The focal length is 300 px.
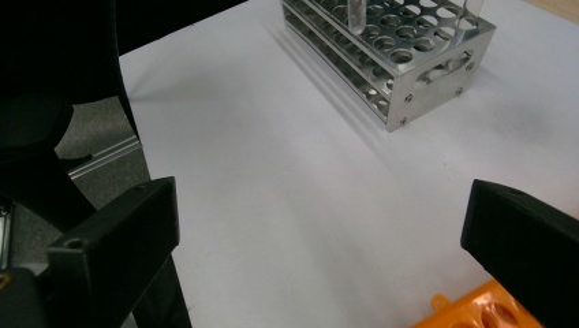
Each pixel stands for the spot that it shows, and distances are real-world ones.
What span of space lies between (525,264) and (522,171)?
23.4 cm

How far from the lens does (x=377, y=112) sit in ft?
1.00

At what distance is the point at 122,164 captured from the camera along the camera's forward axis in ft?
4.07

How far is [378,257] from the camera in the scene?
236mm

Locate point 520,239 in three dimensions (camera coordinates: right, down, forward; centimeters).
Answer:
(5.6, 1.8, 7.1)

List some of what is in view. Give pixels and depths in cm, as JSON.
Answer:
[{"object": "metal rack", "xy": [411, 62], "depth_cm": 24.4}]

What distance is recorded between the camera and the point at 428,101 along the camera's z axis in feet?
0.95

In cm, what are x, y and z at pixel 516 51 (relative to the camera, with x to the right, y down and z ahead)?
(25.4, -12.6, 32.9)

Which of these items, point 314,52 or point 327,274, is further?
point 314,52

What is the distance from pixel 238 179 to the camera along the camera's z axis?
30.1 cm

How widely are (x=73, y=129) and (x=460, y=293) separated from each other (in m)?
1.71

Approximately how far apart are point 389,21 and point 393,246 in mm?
210

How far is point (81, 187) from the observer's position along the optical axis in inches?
47.64

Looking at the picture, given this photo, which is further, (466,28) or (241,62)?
(241,62)

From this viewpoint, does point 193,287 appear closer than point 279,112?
Yes

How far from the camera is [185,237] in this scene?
27.7 cm

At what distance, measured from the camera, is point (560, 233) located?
2.43 inches

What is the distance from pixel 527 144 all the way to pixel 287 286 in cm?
24.8
